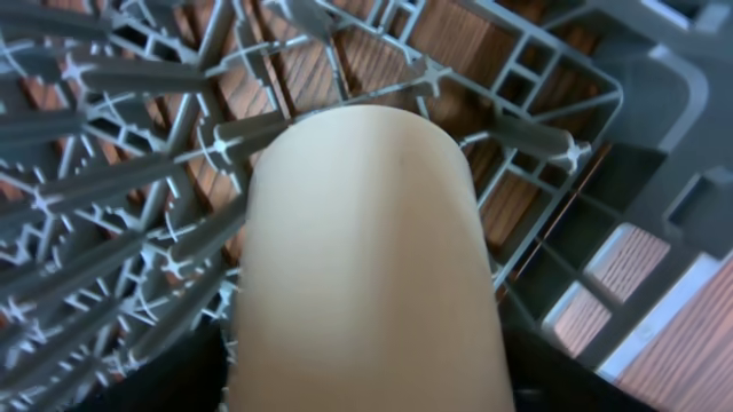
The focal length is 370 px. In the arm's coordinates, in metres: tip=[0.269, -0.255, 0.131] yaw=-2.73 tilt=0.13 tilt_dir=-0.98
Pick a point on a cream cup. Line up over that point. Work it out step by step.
Cream cup: pixel (367, 252)
Spot straight below the gripper: (369, 199)
Offset right in the image ≈ 0.001 m
Offset up in the image ≈ 0.030 m, ignoring height (the point only appears below the landing spot because of the viewpoint)
Image right, in the arm's axes = (cos(yaw), sin(yaw)) = (cos(-2.73), sin(-2.73)) = (-0.916, -0.400)
Image up, in the arm's axes = (-sin(yaw), cos(yaw)) = (0.400, -0.916)
Move = offset right * image right + offset up * image up = 0.001 * (-0.916, -0.400) + 0.030 * (0.400, -0.916) = (0.011, -0.028) m
New position = tip + move = (0.269, -0.255) + (0.011, -0.028) = (0.280, -0.283) m
Length of the move = sqrt(0.011^2 + (-0.028)^2) = 0.030 m
Lined up before the move (within 0.02 m)? 0.030 >= 0.02, so no
